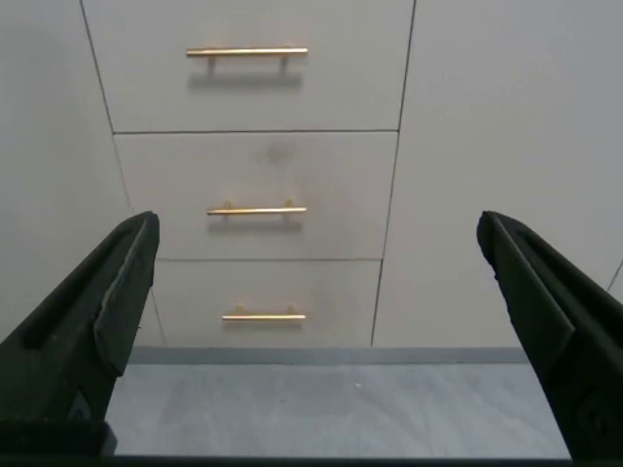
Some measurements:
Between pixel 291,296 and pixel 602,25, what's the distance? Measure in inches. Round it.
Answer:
23 inches
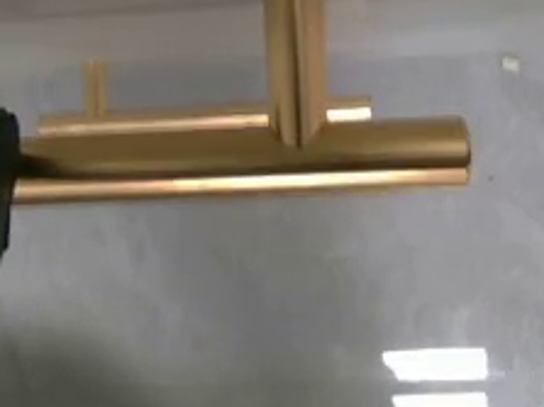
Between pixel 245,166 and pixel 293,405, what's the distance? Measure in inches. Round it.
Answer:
19 inches
